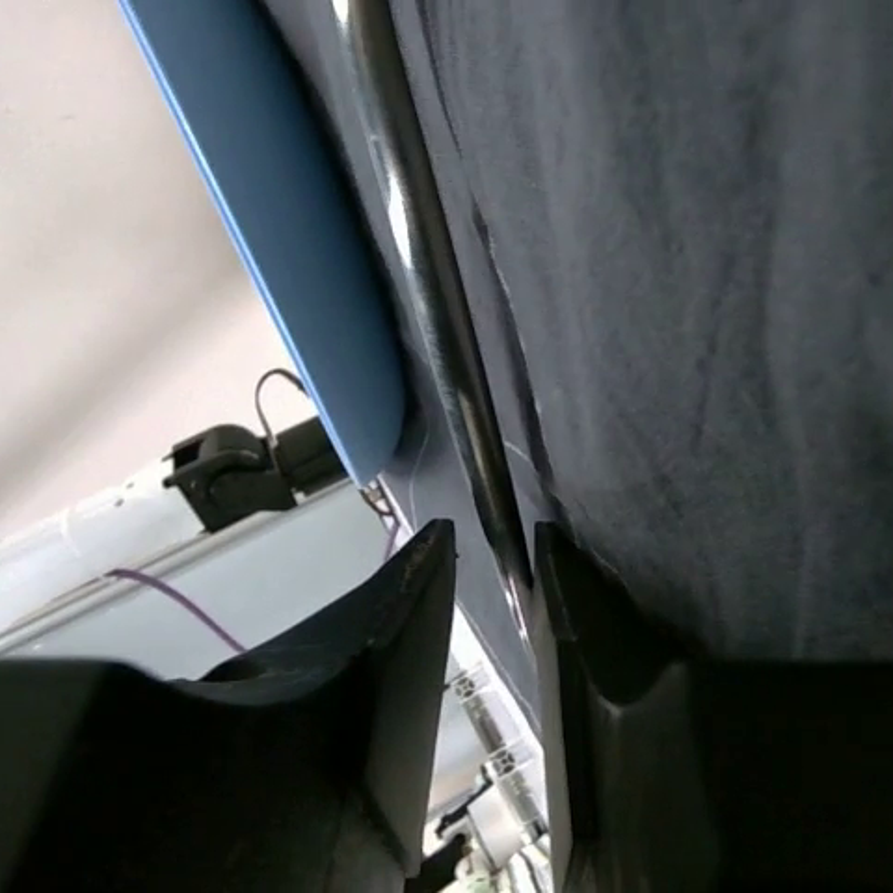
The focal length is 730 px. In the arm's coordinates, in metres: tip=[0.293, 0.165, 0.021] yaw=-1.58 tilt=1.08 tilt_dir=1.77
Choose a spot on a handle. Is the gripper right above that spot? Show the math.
Handle: at (439, 317)
Spot straight below the gripper: (523, 519)
Error right in the image ≈ -0.013 m
Error up in the image ≈ 0.053 m
Image right, in the arm's axes = (cos(yaw), sin(yaw)) = (cos(-1.58), sin(-1.58)) = (-0.009, -1.000)
Image up, in the arm's axes = (-sin(yaw), cos(yaw)) = (1.000, -0.009)
Move = error right · image right + error up · image up = -0.013 · (-0.009, -1.000) + 0.053 · (1.000, -0.009) = (0.053, 0.013) m
Goal = tip + move = (0.293, 0.165) + (0.053, 0.013) = (0.346, 0.178) m
Length of the move = √(0.053² + 0.013²) = 0.055 m
Lined up (within 0.02 m)? 0.055 ≥ 0.02, so no
